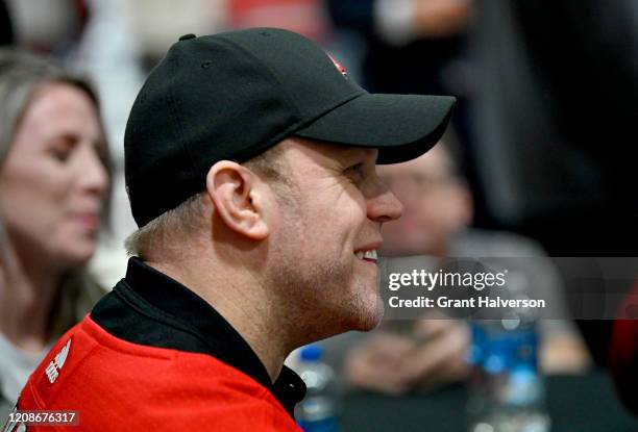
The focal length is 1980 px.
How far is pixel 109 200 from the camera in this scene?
4.91 m

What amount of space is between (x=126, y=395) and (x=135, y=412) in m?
0.04

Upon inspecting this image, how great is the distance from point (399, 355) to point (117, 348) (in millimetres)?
2759

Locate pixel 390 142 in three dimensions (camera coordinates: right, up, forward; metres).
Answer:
(0.10, 0.10, 2.65)

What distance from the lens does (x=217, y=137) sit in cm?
256

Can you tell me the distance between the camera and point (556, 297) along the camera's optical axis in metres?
5.48

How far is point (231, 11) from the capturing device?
11.0 metres

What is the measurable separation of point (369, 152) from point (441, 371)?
89.7 inches

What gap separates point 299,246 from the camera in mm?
2625

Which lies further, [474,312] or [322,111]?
[474,312]

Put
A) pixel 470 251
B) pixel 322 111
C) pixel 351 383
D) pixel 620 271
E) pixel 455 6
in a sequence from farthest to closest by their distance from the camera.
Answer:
pixel 455 6 → pixel 470 251 → pixel 351 383 → pixel 620 271 → pixel 322 111

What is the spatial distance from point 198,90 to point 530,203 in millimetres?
5237

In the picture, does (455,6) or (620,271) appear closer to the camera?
(620,271)

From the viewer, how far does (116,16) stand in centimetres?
1119

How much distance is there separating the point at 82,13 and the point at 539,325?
21.9 ft

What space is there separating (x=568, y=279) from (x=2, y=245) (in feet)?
4.72

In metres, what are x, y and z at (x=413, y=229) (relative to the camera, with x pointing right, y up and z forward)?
(0.27, -0.04, 5.68)

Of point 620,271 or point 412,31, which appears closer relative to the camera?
point 620,271

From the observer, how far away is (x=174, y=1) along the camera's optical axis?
11789 millimetres

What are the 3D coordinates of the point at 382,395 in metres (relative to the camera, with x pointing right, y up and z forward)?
(0.16, -0.44, 4.88)

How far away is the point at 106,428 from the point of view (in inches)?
92.4

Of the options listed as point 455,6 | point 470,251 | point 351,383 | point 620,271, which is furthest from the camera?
point 455,6

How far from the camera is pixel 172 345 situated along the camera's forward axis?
2.42 meters
